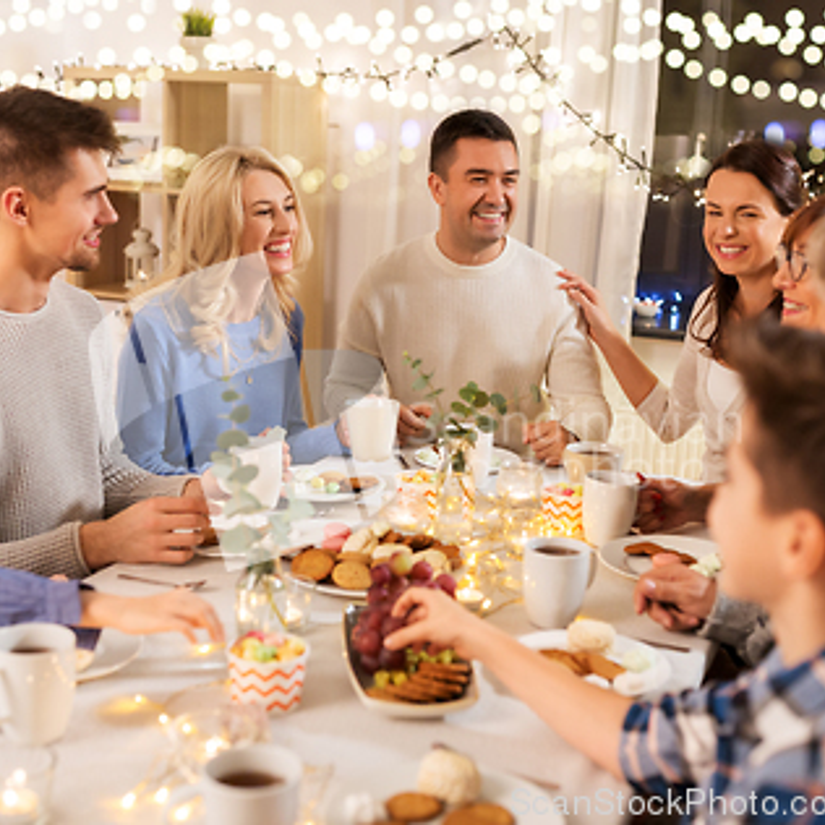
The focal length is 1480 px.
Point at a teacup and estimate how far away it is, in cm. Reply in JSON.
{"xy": [27, 682], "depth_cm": 130.2}
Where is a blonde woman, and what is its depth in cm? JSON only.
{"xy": [223, 322], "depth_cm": 246.2}
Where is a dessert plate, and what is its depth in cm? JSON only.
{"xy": [646, 562], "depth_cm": 180.9}
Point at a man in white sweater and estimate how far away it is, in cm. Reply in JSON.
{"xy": [27, 369], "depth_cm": 190.7}
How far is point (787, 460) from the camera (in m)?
1.125
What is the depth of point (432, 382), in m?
2.755
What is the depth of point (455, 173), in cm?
274.5
